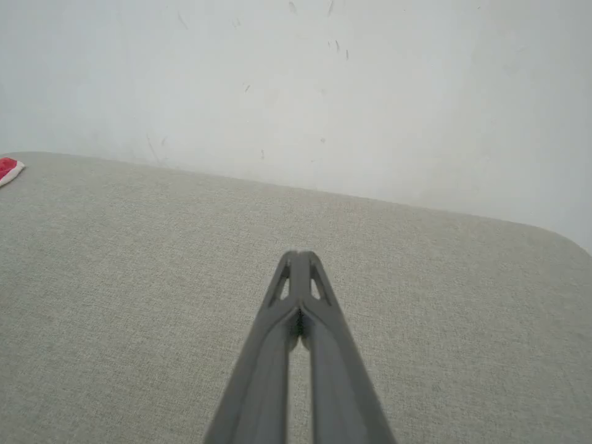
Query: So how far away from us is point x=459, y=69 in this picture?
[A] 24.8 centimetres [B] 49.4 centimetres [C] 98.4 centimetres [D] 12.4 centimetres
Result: B
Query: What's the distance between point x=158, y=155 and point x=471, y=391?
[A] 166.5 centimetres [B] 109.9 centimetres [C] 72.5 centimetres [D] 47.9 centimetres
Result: C
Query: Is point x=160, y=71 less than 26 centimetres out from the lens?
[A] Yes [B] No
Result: B
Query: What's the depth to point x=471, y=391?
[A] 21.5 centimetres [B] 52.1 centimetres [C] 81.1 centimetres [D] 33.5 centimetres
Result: A
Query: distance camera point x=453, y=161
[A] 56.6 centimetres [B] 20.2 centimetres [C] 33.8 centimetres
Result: A
